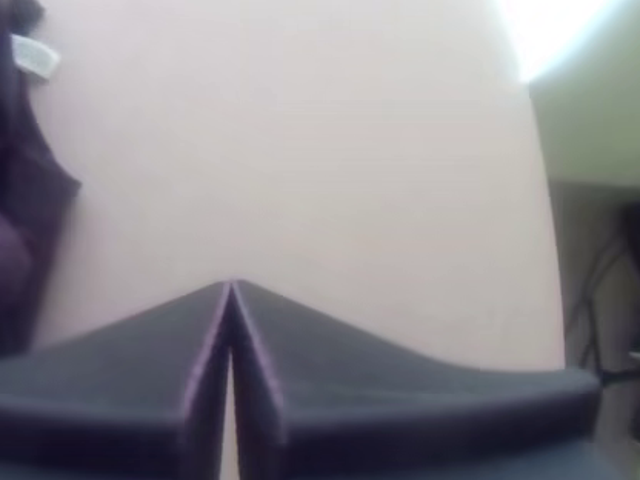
distance camera the point at <73, 277>
=> Roughly 0.193 meters.
How far off is the point at <513, 265> from whoever took this picture?
=> The depth is 0.238 meters.
how far is it the point at <606, 259> to the point at <348, 114>
=> Around 1.272 meters, point to point.
In terms of distance to the camera, which is greater: the point at <606, 259> or the point at <86, 216>?
=> The more distant is the point at <606, 259>.
depth from camera for the point at <348, 114>
=> Roughly 0.239 meters from the viewpoint.
Guess how far the point at <388, 263> is from the lens.
=> 0.224 meters, roughly.
how far away is the point at <73, 277> from the point at <388, 263>
=> About 0.129 meters.
